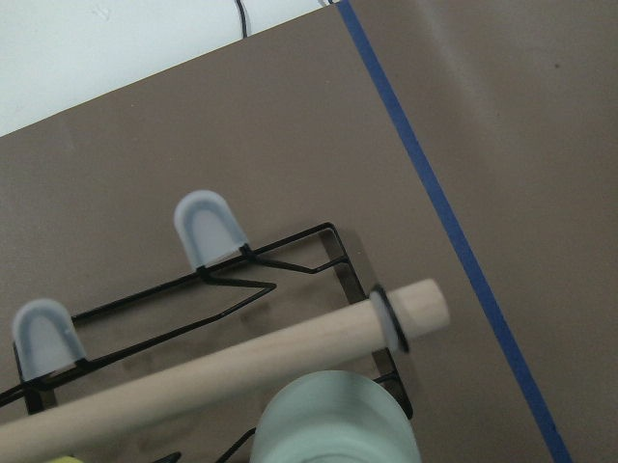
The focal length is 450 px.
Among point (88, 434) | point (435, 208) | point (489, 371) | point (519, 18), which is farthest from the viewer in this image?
point (519, 18)

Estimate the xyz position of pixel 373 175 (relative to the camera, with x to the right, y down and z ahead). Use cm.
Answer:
(4.5, -4.1, 31.5)

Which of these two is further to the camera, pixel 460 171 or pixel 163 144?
pixel 163 144

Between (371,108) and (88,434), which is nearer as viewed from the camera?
(88,434)

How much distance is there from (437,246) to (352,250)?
5.7cm

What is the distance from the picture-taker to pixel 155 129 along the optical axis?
13.20 inches

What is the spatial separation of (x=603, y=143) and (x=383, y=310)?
27.3cm

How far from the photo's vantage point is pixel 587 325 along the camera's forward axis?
0.936 ft

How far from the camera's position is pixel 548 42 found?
12.73 inches

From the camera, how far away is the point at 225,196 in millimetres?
321

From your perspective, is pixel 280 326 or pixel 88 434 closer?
pixel 88 434

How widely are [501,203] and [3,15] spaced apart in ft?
1.79

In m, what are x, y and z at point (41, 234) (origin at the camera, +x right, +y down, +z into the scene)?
(-0.196, 0.001, 0.327)

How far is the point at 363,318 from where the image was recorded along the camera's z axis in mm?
121

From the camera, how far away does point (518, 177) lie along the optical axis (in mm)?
307

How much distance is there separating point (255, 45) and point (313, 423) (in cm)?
28.8

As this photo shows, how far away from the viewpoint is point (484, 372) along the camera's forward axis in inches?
11.21

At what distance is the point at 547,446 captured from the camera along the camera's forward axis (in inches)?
10.77

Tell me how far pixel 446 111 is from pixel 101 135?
25.5 centimetres

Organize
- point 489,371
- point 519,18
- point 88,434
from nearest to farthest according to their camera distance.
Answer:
point 88,434, point 489,371, point 519,18

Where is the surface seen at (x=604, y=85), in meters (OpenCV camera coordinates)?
(0.208, -0.104, 0.314)

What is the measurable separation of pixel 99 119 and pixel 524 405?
1.173ft

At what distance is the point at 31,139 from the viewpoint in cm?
34.2
